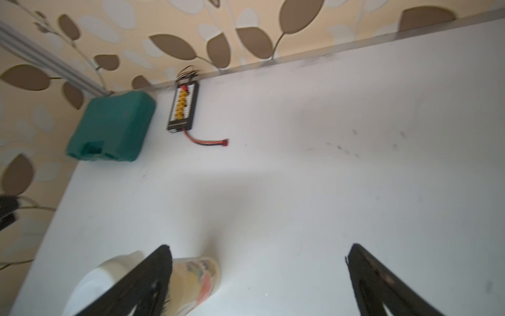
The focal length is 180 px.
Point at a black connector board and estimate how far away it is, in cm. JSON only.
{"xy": [181, 113], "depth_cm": 47.0}
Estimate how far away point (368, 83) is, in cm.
34.5
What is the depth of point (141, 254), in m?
0.218
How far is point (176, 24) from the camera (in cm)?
40.9
